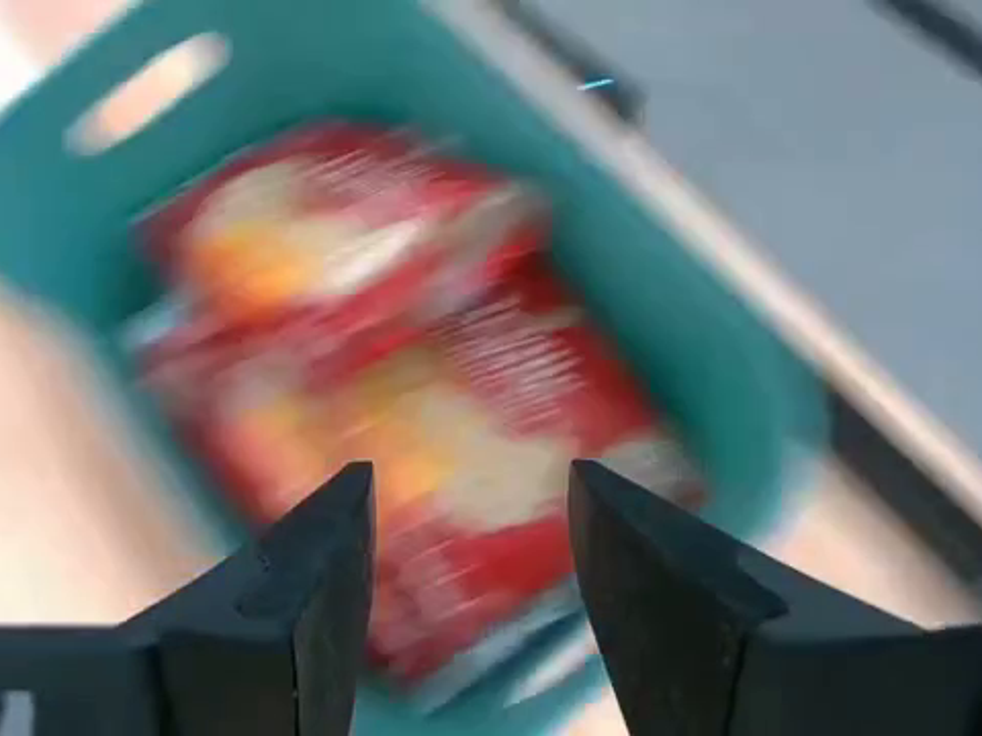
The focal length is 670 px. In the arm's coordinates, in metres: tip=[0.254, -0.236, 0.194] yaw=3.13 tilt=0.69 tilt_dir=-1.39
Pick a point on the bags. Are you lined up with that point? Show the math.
Bags: at (379, 389)
Going straight down, the gripper lands at: (506, 536)
Error right in the image ≈ -0.044 m
Error up in the image ≈ 0.052 m
Image right, in the arm's axes = (cos(yaw), sin(yaw)) = (cos(3.13), sin(3.13)) = (-1.000, 0.012)
Image up, in the arm's axes = (-sin(yaw), cos(yaw)) = (-0.012, -1.000)
Move = error right × image right + error up × image up = -0.044 × (-1.000, 0.012) + 0.052 × (-0.012, -1.000) = (0.043, -0.053) m
Target = tip + move = (0.254, -0.236) + (0.043, -0.053) = (0.297, -0.289) m
Length of the move = √(0.043² + (-0.053)²) = 0.068 m
Lined up (within 0.02 m)? 0.068 ≥ 0.02, so no
